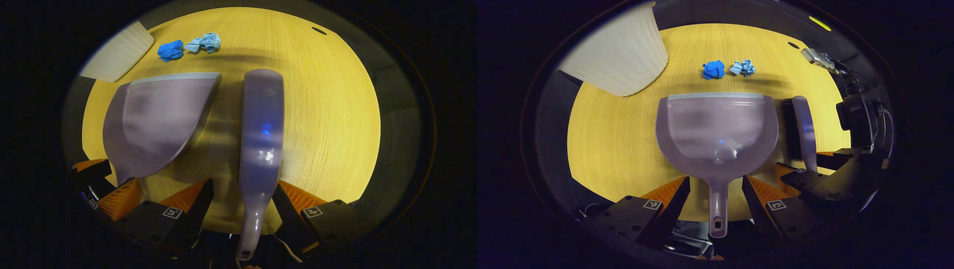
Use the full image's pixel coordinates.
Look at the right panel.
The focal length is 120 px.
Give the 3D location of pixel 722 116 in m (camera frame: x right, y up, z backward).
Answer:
(0.013, 0.041, -0.208)

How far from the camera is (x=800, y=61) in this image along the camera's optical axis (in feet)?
0.763

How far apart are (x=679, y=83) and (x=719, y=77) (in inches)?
3.45

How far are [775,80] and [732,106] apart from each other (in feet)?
0.475

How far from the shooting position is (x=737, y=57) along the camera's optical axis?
23.2 cm

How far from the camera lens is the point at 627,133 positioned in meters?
0.216

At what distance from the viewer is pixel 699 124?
0.207m

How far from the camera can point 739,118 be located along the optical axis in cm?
20.8

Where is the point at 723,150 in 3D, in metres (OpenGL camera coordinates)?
(0.014, -0.028, -0.205)

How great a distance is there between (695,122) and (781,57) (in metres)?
0.325

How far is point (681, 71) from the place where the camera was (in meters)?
0.229

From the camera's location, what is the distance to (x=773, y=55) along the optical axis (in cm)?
23.3

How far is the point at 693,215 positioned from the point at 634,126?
0.831 feet

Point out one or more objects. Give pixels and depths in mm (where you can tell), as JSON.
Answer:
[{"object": "dark blue wad", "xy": [713, 69], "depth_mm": 205}, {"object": "yellow wooden desktop", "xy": [607, 141]}, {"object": "light blue wad", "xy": [742, 67], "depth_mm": 213}, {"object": "white ribbed garbage bin", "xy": [618, 51]}]

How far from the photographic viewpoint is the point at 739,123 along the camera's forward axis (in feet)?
0.683
